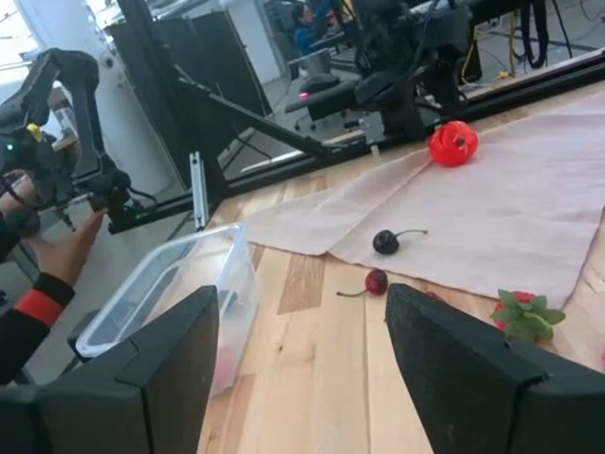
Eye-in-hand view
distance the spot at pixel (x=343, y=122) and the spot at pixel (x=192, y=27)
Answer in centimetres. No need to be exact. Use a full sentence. The spot at pixel (x=192, y=27) lies at a distance from the spot at pixel (x=343, y=122) of about 373 centimetres.
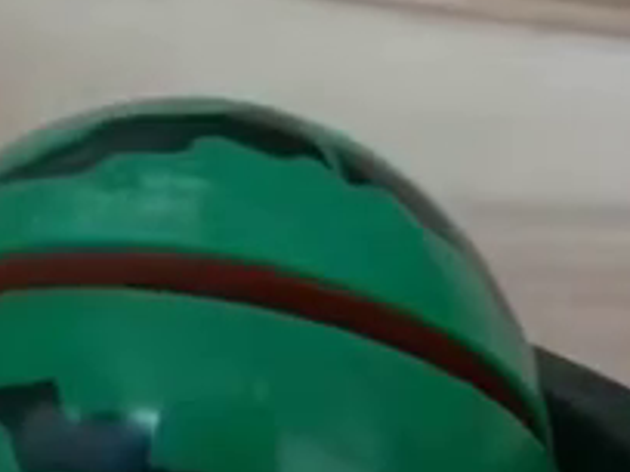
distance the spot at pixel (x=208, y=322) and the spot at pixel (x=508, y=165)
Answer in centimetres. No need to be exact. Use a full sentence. The spot at pixel (x=508, y=165) lies at a distance from the spot at pixel (x=208, y=322) of about 7 centimetres.
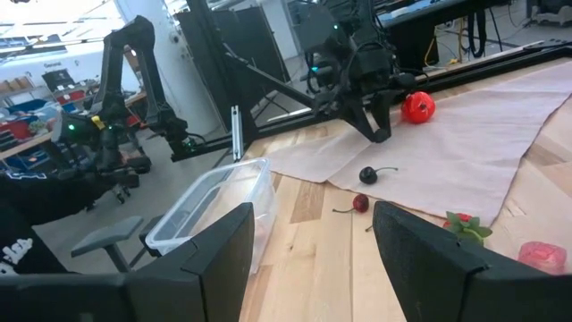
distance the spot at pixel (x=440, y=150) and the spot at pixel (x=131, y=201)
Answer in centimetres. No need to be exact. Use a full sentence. The spot at pixel (x=131, y=201) lies at a distance from the spot at pixel (x=440, y=150) of about 316 centimetres.
